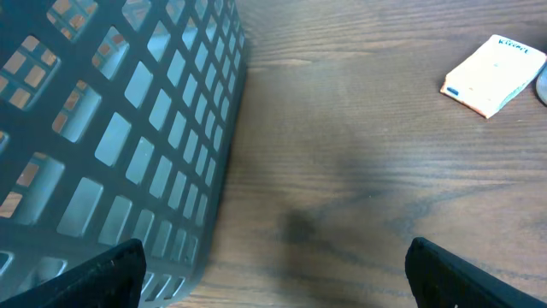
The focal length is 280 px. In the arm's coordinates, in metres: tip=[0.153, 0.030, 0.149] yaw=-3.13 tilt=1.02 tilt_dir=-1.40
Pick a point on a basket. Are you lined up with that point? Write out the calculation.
Basket: at (122, 73)
Going straight down, the gripper lands at: (320, 292)
Error right in the image ~ -0.072 m
Error up in the image ~ 0.084 m
Image right, in the arm's axes = (cos(yaw), sin(yaw)) = (cos(-3.13), sin(-3.13)) = (-1.000, -0.012)
Image up, in the arm's axes = (-sin(yaw), cos(yaw)) = (0.012, -1.000)
Move = error right * image right + error up * image up = -0.072 * (-1.000, -0.012) + 0.084 * (0.012, -1.000) = (0.073, -0.083) m
Goal = tip + move = (0.153, 0.030) + (0.073, -0.083) = (0.226, -0.053) m
Length of the move = sqrt(0.073**2 + (-0.083)**2) = 0.111 m
Lined up (within 0.02 m)? 0.111 >= 0.02, so no
